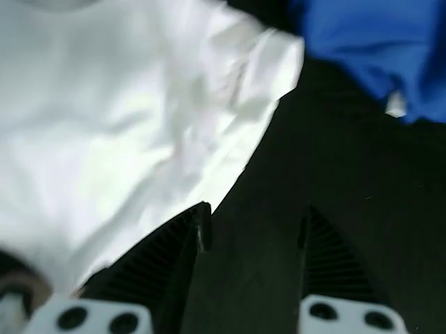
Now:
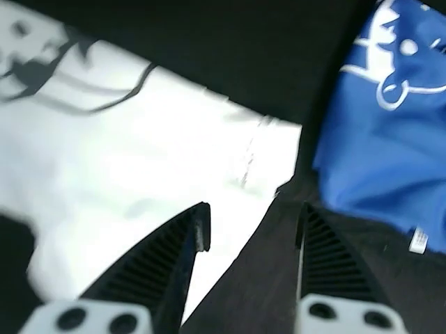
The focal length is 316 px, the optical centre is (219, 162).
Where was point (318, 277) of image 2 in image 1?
on the gripper
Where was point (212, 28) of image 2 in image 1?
out of view
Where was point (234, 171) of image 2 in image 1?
[192, 20]
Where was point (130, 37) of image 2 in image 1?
out of view
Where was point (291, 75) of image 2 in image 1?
out of view
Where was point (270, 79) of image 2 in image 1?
out of view
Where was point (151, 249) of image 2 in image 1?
on the gripper
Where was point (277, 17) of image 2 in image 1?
out of view
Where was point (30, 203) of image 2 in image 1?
out of view
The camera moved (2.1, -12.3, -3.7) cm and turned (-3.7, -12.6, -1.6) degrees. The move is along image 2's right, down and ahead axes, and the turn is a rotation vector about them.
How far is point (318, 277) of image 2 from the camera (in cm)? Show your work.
In image 1: it moves with the camera, so can't triangulate
Estimated depth ~ 8.8 cm
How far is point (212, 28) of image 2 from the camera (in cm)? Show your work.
In image 1: out of view, so can't triangulate
Estimated depth ~ 23.7 cm
